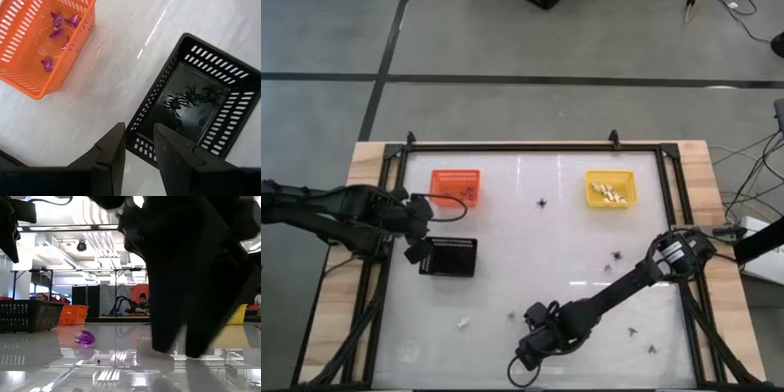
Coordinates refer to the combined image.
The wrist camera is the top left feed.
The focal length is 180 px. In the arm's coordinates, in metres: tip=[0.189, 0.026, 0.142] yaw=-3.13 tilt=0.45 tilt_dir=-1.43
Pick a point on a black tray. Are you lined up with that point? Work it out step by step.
Black tray: pixel (198, 103)
Going straight down, the gripper lands at: (138, 123)
Gap right in the image ~ 0.087 m
Gap up in the image ~ 0.027 m
Image right, in the arm's axes = (cos(yaw), sin(yaw)) = (cos(-3.13), sin(-3.13)) = (-1.000, -0.012)
Image up, in the arm's axes = (-sin(yaw), cos(yaw)) = (0.012, -1.000)
Move = gap right * image right + gap up * image up = 0.087 * (-1.000, -0.012) + 0.027 * (0.012, -1.000) = (-0.087, -0.028) m
New position = tip + move = (0.189, 0.026) + (-0.087, -0.028) = (0.102, -0.002) m
Length of the move = sqrt((-0.087)**2 + (-0.028)**2) = 0.091 m
Lined up (within 0.02 m)? 0.091 >= 0.02, so no
